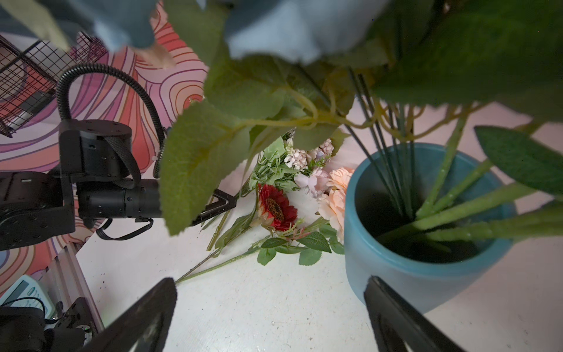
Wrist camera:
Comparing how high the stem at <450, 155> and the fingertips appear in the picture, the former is higher.
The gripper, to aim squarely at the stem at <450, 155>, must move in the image up.
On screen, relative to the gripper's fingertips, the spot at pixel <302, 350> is lower.
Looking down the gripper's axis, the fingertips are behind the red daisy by 199 millimetres.
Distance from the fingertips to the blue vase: 89 millimetres.
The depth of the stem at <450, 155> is 114 millimetres.
